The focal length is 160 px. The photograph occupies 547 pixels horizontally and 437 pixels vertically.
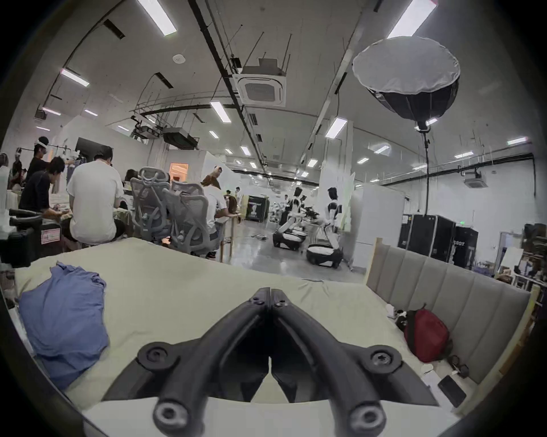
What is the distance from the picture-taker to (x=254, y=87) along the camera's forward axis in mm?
2487

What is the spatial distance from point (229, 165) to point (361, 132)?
21.352 ft

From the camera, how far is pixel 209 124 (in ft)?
21.405

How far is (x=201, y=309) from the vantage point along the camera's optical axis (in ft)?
1.803

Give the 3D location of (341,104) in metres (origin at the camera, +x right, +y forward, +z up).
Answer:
(2.340, 4.352, 3.932)

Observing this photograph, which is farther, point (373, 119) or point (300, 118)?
point (300, 118)

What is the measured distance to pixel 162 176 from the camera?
4.817ft

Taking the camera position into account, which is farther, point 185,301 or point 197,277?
point 197,277

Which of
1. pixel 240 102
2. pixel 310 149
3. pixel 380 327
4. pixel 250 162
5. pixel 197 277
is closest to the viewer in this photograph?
pixel 380 327

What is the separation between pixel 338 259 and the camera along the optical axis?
2.830 m

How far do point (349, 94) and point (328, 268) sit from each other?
5.058 meters

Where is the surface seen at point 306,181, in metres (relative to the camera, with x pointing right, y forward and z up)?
(1.614, 7.677, 1.805)

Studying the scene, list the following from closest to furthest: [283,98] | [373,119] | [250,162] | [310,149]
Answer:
[283,98]
[373,119]
[310,149]
[250,162]

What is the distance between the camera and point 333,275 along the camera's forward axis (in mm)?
2470

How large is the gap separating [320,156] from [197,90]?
19.088ft

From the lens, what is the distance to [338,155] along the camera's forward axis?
5.658m

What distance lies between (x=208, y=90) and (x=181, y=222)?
18.753 feet

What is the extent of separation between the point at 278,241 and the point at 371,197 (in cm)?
230.9

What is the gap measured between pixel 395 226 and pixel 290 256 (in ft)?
7.562

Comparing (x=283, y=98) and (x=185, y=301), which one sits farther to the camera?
(x=283, y=98)

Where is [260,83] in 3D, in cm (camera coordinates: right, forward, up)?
(-24.8, 236.7, 256.7)

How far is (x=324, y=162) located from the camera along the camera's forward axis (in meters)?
5.849

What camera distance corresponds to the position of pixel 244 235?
15.637ft
